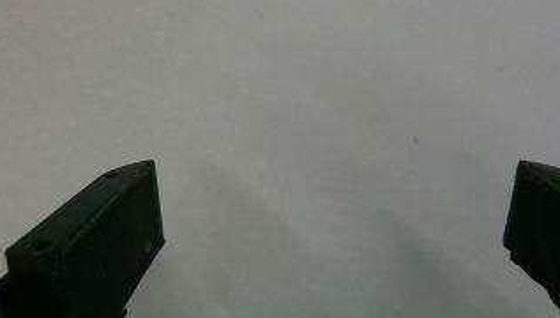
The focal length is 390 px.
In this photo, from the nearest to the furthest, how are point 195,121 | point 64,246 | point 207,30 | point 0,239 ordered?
point 64,246, point 0,239, point 195,121, point 207,30

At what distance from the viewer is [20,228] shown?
0.386 feet

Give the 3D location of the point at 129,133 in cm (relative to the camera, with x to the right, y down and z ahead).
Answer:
(-5.2, -0.9, 13.6)

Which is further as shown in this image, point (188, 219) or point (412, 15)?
point (412, 15)

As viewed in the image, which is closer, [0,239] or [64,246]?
[64,246]

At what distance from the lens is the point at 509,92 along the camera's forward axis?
158 millimetres

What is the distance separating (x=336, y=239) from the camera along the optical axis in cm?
12.2

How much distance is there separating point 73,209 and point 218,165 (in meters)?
0.07

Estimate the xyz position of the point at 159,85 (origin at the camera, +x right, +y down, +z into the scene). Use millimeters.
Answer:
(-45, -28, 147)

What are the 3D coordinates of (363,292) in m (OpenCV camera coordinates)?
(0.025, 0.040, 0.115)

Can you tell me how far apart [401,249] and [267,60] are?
89 millimetres

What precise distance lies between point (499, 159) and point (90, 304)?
13.9 centimetres

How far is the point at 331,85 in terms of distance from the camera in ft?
0.50

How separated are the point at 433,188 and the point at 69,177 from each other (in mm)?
122

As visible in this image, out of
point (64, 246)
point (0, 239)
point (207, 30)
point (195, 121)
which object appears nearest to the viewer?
point (64, 246)

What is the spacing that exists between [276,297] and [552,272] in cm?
6.9

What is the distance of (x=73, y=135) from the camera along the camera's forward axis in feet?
0.44

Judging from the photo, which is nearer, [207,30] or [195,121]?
[195,121]

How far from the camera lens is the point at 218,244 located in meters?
0.12

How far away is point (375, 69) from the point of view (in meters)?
0.16

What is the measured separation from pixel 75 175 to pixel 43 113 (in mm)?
29

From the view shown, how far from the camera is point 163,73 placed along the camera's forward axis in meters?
0.15

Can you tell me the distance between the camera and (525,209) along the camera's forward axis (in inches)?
3.21
